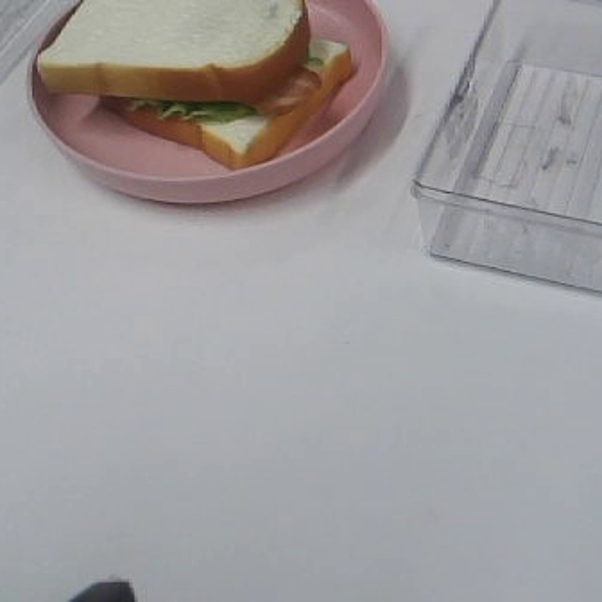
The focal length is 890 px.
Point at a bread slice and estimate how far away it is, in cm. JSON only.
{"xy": [153, 49], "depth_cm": 47.7}
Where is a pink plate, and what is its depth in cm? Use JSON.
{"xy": [120, 156], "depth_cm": 50.3}
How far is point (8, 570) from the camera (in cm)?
37.2
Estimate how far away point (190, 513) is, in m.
0.386
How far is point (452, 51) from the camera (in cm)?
56.6
